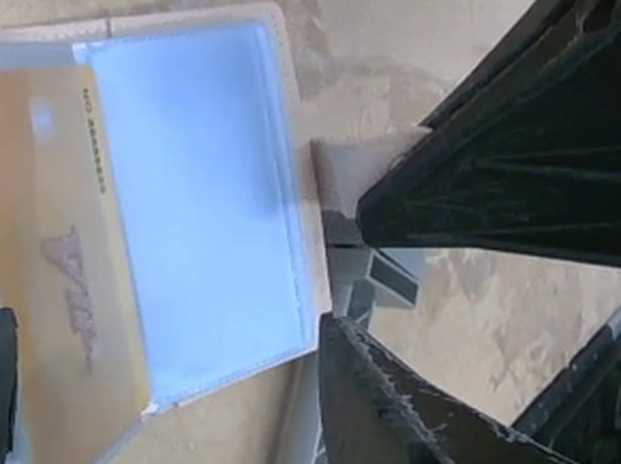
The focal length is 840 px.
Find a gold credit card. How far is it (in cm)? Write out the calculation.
Location: (37, 129)
Edge pixels: (24, 69), (94, 460)
Size in pixels = √((94 − 24)² + (460 − 69)²) = 397 px
Physical size ≈ 8.4 cm
Depth = focal length × physical size / size in pixels = 840 × 8.4 / 397 = 17.8 cm
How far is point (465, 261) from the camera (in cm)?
36.2
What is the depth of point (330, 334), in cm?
13.7
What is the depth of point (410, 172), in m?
0.203
